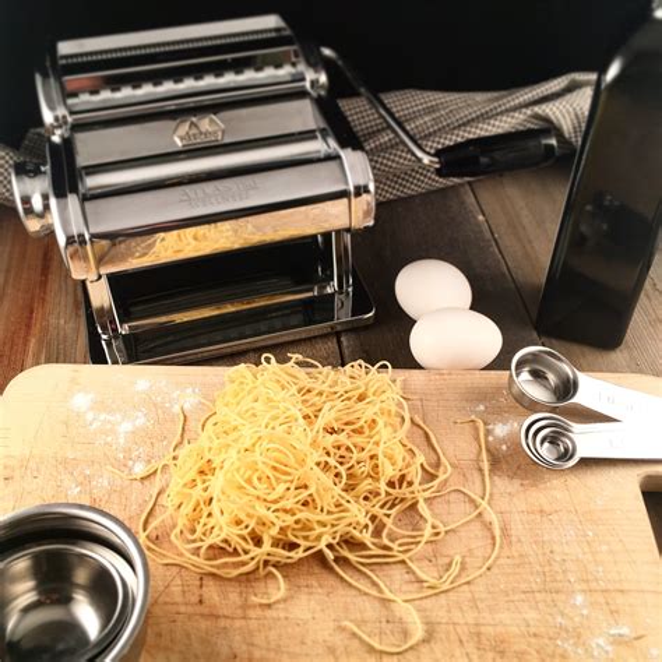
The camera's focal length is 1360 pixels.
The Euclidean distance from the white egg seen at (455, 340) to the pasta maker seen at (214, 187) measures 17 centimeters.
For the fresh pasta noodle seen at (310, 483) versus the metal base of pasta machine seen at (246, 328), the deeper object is the metal base of pasta machine.
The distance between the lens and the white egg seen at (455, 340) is 82 centimeters.
